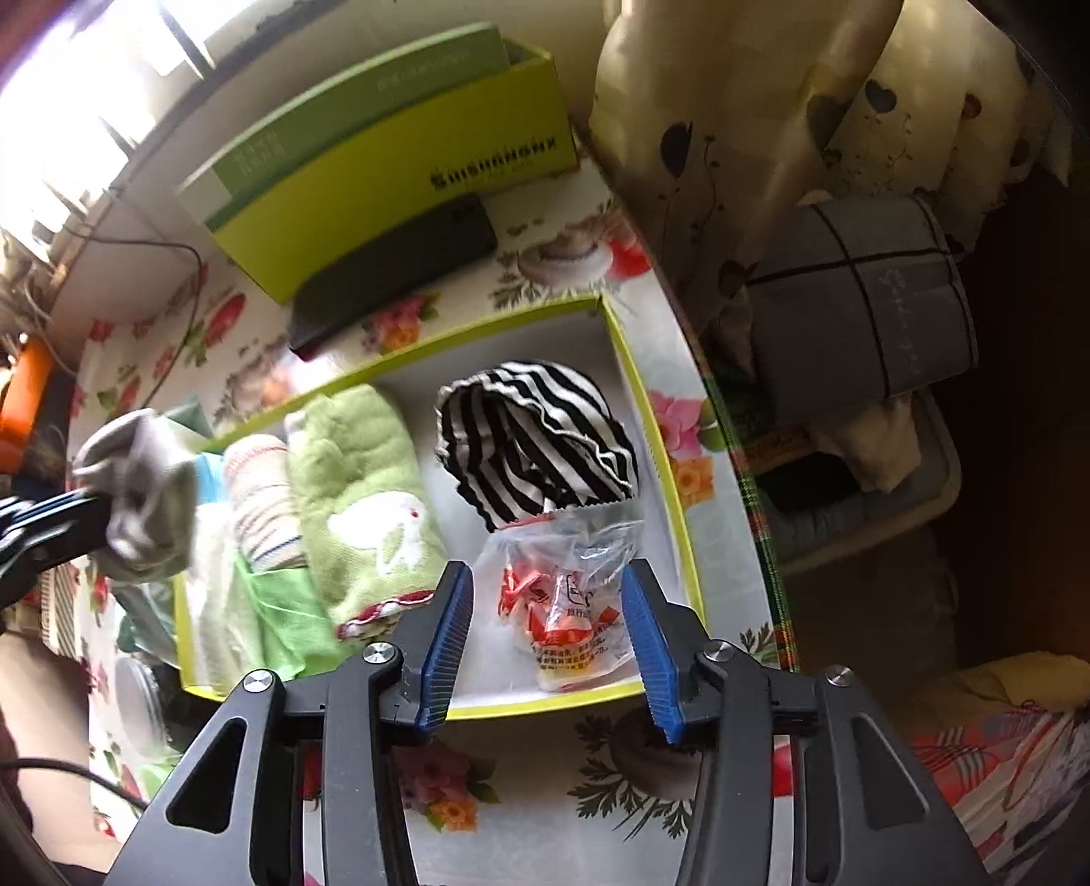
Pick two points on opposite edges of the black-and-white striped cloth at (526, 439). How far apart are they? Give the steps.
Real size ≈ 7.1 cm
Opposite edges: (440, 460), (615, 419)
Size in pixels = √((615 - 440)² + (460 - 419)²) = 180 px
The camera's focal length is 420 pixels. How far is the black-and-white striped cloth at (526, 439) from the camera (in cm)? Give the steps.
Depth = focal length · real size / size in pixels = 420 · 7.1 / 180 = 16.6 cm
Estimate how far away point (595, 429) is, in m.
0.155
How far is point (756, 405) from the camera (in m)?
0.411
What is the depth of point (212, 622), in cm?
15.6
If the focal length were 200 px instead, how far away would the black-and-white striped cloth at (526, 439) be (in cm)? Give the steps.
Depth = focal length · real size / size in pixels = 200 · 7.1 / 180 = 7.9 cm
